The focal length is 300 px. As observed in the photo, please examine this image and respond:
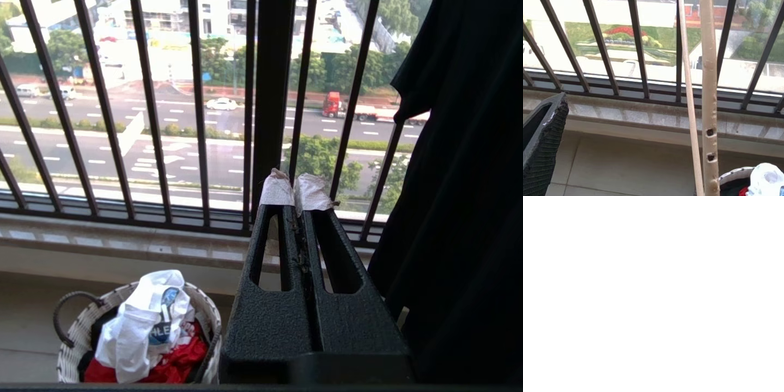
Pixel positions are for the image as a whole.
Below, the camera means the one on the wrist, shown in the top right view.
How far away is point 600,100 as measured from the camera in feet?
4.229

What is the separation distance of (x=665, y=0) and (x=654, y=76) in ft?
1.302

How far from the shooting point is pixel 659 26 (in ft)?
2.973

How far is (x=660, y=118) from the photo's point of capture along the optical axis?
123.2cm

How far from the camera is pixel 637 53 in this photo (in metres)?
1.004

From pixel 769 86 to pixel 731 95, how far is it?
0.152 m

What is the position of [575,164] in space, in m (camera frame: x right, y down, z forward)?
(-0.384, 0.326, 1.437)

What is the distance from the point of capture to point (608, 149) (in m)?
1.455

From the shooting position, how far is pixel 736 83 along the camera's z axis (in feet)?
3.629

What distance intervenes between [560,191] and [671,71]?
2.592 feet

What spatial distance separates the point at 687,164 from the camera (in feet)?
4.559

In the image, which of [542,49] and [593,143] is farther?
[593,143]

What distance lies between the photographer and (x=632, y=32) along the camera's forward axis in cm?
95.7

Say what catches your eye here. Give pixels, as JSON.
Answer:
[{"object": "cream wire hanger", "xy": [708, 98]}]

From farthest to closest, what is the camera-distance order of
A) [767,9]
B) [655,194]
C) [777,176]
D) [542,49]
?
[655,194]
[542,49]
[777,176]
[767,9]

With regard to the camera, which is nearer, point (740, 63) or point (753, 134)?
point (740, 63)

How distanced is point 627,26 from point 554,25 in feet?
0.753

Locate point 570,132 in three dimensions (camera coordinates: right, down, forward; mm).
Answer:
(-418, 174, 1481)
